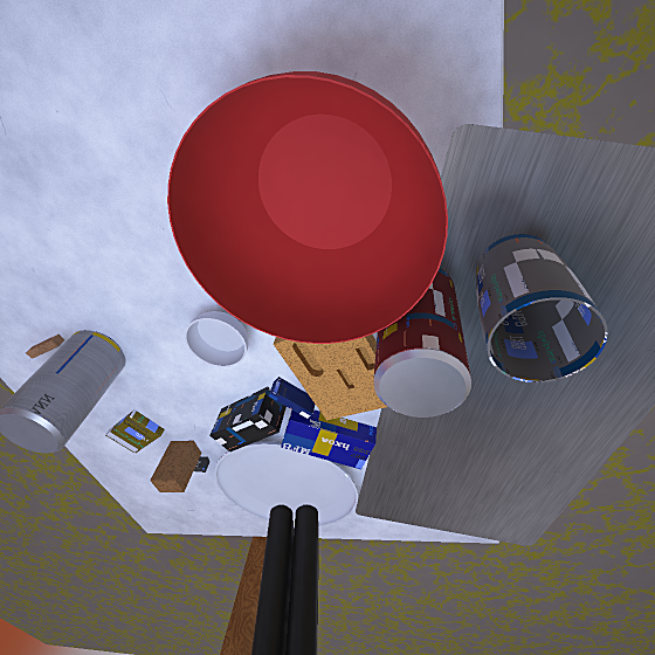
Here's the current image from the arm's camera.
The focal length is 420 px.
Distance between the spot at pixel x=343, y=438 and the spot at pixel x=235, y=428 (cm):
12.4
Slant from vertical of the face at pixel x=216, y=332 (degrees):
90
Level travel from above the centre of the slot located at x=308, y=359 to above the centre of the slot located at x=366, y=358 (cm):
5.9
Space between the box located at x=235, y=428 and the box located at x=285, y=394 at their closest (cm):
1.2
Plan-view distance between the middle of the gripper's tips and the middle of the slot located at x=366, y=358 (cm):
15.7
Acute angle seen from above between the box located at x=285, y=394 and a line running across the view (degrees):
35
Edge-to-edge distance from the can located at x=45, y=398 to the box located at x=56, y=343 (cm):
0.8
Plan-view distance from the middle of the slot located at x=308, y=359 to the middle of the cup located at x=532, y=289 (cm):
20.6
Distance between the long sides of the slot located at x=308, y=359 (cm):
1.6
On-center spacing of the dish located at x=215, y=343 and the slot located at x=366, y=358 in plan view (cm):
15.3
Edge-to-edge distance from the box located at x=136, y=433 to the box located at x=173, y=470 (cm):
2.0
